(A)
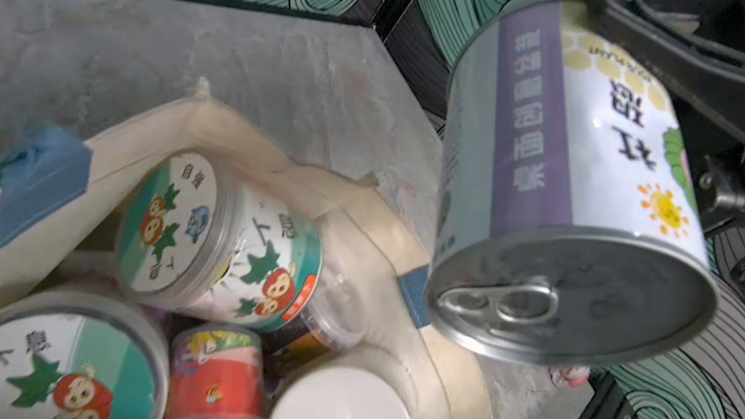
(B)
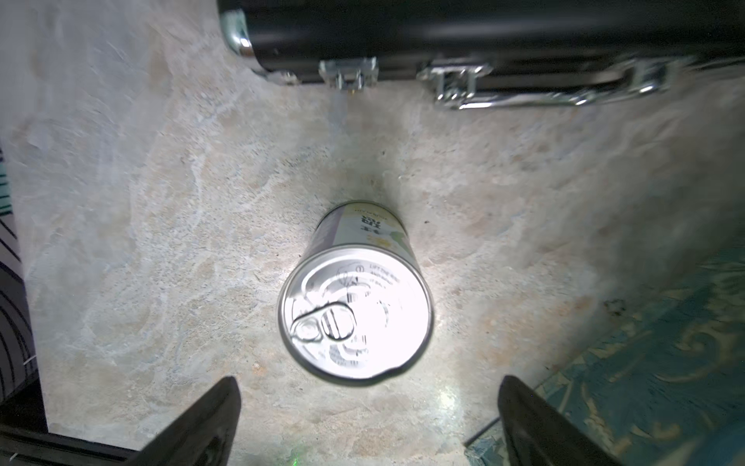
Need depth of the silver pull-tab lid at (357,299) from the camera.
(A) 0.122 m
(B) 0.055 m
(A) 0.122 m

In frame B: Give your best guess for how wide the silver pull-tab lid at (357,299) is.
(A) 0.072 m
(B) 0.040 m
(A) 0.072 m

